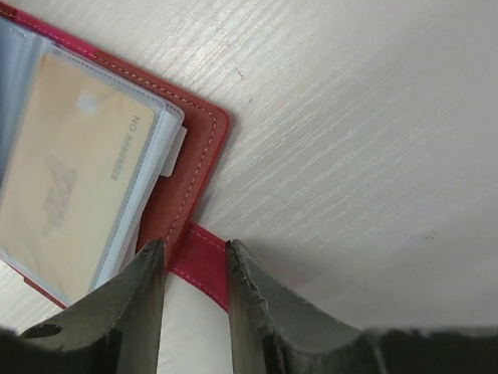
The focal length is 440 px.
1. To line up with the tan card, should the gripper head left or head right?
left
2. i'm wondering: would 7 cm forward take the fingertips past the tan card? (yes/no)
yes
